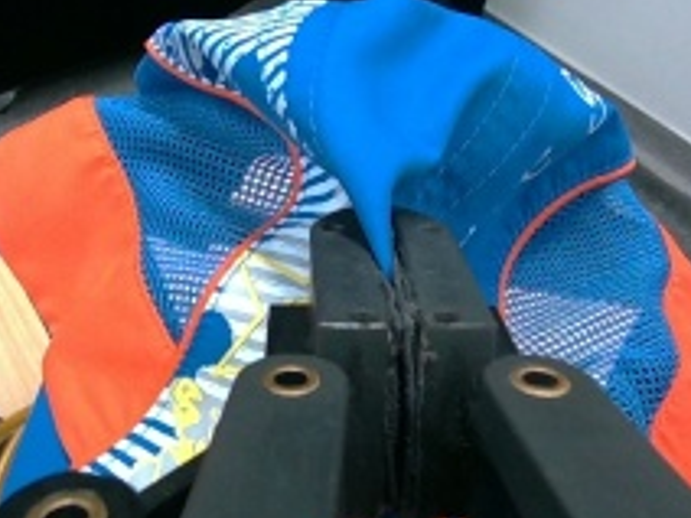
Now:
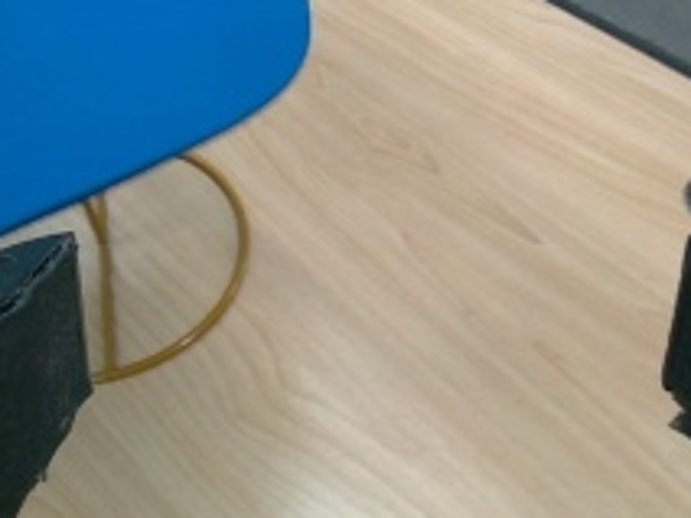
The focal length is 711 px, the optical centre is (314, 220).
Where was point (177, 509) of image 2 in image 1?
out of view
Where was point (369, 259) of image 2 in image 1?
out of view
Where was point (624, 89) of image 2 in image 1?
out of view
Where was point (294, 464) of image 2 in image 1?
out of view
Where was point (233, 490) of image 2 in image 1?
out of view
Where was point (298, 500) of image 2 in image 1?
out of view
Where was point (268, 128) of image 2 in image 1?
hidden
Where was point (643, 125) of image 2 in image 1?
out of view
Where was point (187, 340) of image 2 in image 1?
out of view
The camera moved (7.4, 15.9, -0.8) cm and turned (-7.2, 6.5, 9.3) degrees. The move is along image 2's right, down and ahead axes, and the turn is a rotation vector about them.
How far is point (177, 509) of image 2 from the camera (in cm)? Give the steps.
In image 1: out of view, so can't triangulate
Depth ≈ 30.2 cm
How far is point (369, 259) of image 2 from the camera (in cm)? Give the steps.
In image 1: out of view, so can't triangulate
Depth ≈ 38.1 cm
